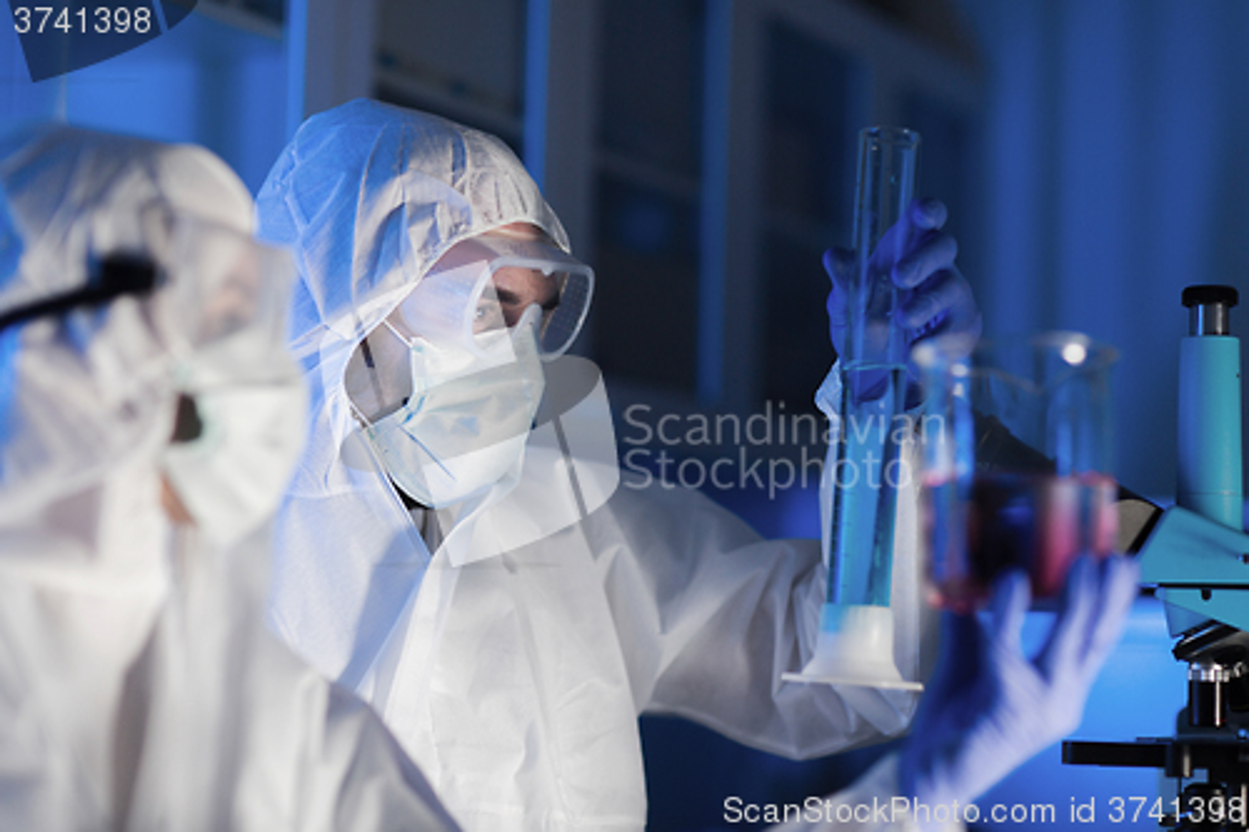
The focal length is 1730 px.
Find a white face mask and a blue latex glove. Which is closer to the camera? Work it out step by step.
White face mask: pixel (463, 416), depth: about 120.7 cm
Blue latex glove: pixel (1010, 683), depth: about 83.8 cm
Compare the depths: 83.8 < 120.7
Closer to the camera: blue latex glove
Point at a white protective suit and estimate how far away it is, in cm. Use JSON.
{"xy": [553, 600], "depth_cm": 127.6}
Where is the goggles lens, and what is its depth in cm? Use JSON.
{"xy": [500, 293], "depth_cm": 120.1}
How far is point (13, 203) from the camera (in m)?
0.849
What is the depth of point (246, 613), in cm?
90.5
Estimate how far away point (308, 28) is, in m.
1.365
